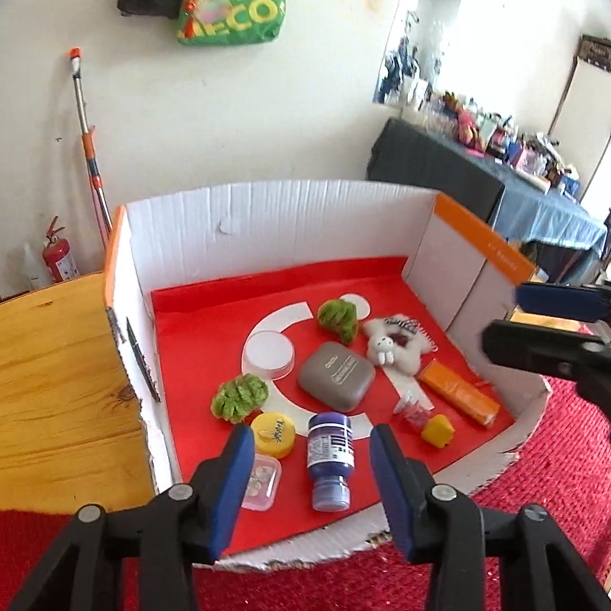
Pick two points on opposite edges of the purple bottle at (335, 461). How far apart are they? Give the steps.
Physical size: about 2.6 cm
Edges: (307, 461), (353, 461)
Size in pixels = 353 - 307 = 46 px
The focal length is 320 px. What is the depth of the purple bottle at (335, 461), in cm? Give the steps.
Depth = focal length * physical size / size in pixels = 320 * 2.6 / 46 = 18.1 cm
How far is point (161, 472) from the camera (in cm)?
14.9
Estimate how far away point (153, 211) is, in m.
0.187
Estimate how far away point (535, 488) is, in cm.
20.5
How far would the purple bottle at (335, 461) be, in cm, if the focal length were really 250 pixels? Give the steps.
Depth = focal length * physical size / size in pixels = 250 * 2.6 / 46 = 14.1 cm
